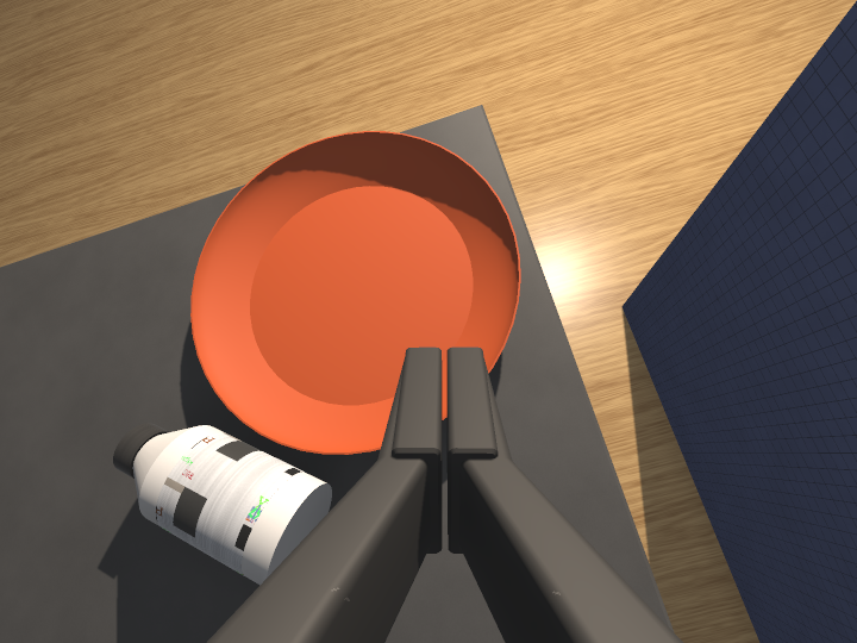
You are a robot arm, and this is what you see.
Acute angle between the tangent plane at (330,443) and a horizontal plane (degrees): 44 degrees
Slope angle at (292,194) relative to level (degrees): 29 degrees
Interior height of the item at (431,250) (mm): 21 millimetres
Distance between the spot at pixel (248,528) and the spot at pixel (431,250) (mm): 188 millimetres
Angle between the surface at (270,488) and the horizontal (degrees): 43 degrees
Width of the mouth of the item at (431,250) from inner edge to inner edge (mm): 208 millimetres
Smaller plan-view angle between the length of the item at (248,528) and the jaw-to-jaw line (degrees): 23 degrees
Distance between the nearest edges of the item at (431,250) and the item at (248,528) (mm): 8 millimetres
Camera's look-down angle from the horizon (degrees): 71 degrees
